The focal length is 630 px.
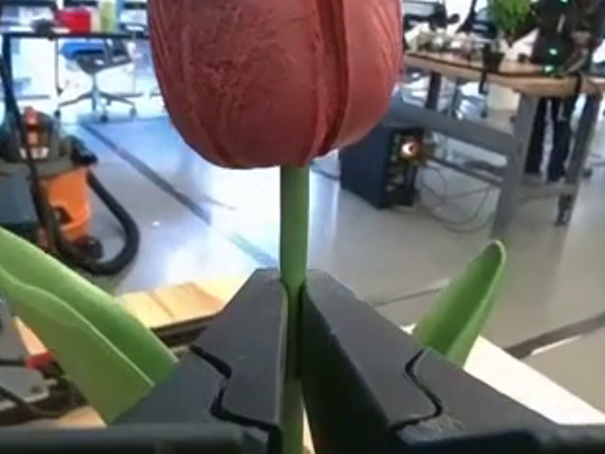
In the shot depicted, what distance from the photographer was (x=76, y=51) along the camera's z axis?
14.491ft

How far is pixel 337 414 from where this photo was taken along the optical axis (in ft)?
0.26

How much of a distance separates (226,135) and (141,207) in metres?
3.30

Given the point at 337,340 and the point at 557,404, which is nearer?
the point at 337,340

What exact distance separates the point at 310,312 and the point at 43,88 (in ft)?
15.52

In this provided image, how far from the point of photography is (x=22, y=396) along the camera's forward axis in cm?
55.4

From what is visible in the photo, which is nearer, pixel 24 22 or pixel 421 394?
pixel 421 394

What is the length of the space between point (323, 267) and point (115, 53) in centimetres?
272.1

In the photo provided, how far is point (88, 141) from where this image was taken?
4.28 m

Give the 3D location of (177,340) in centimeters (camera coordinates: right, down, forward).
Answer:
(-13.8, 12.2, 69.0)

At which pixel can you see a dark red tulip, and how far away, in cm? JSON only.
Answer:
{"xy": [277, 6], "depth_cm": 8.8}

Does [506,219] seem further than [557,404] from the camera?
Yes

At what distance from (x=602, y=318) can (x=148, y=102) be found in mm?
3469

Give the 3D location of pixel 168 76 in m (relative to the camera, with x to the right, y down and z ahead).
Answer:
(-0.021, -0.023, 0.095)

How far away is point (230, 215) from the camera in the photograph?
328.8cm

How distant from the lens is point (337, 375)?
0.252 feet

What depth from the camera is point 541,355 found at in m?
2.37

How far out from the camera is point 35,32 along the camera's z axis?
3885mm
